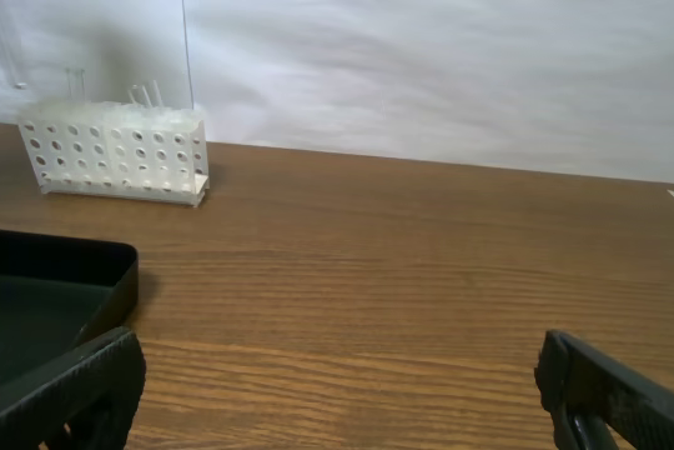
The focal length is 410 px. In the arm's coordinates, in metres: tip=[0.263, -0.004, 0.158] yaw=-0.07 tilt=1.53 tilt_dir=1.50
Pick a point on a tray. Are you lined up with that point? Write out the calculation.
Tray: pixel (39, 289)
Spot straight below the gripper: below the picture
Gap right in the picture ≈ -0.238 m
Gap up in the picture ≈ 0.187 m
Picture right, in the arm's axes = (cos(yaw), sin(yaw)) = (cos(-0.07), sin(-0.07)) = (0.998, -0.070)
Picture up, in the arm's axes = (-sin(yaw), cos(yaw)) = (0.070, 0.998)
Move = gap right · picture right + gap up · picture up = -0.238 · (0.998, -0.070) + 0.187 · (0.070, 0.998) = (-0.224, 0.203) m
New position = tip + move = (0.263, -0.004) + (-0.224, 0.203) = (0.039, 0.199) m
Distance to move = √((-0.224)² + 0.203²) = 0.302 m
Lined up (within 0.02 m)? 0.302 ≥ 0.02, so no
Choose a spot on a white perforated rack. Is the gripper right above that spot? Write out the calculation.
White perforated rack: pixel (109, 149)
Spot straight below the gripper: below the picture
Gap right in the picture ≈ -0.244 m
Gap up in the picture ≈ 0.340 m
Picture right, in the arm's axes = (cos(yaw), sin(yaw)) = (cos(-0.07), sin(-0.07)) = (0.998, -0.070)
Picture up, in the arm's axes = (-sin(yaw), cos(yaw)) = (0.070, 0.998)
Move = gap right · picture right + gap up · picture up = -0.244 · (0.998, -0.070) + 0.340 · (0.070, 0.998) = (-0.220, 0.356) m
New position = tip + move = (0.263, -0.004) + (-0.220, 0.356) = (0.043, 0.352) m
Distance to move = √((-0.220)² + 0.356²) = 0.418 m
Lined up (within 0.02 m)? 0.418 ≥ 0.02, so no
